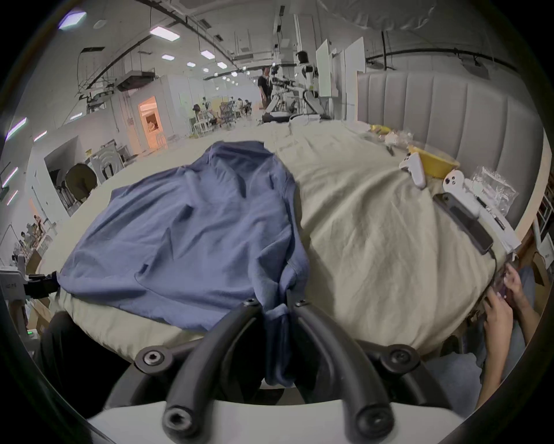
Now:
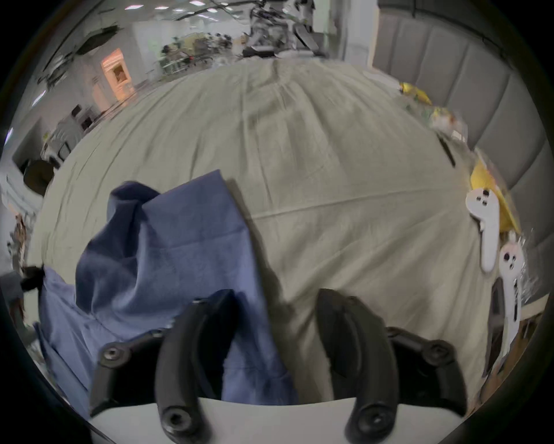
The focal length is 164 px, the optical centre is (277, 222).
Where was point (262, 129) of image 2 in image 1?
[285, 151]
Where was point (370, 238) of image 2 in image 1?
[326, 171]
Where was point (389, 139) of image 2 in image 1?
[344, 150]
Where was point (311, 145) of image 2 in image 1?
[305, 154]
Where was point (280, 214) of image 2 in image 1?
[293, 167]
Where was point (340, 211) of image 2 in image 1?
[315, 166]
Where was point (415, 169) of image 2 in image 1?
[357, 157]
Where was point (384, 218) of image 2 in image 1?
[333, 167]
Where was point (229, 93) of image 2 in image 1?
[265, 141]
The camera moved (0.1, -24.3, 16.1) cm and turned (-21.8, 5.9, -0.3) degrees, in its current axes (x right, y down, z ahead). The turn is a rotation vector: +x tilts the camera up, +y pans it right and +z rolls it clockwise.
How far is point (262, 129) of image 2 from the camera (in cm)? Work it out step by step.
In image 1: (285, 151)
Lens distortion: too large to triangulate
Estimated depth ≈ 18.1 cm
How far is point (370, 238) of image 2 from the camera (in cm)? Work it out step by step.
In image 1: (326, 171)
Lens distortion: too large to triangulate
Estimated depth ≈ 11.9 cm
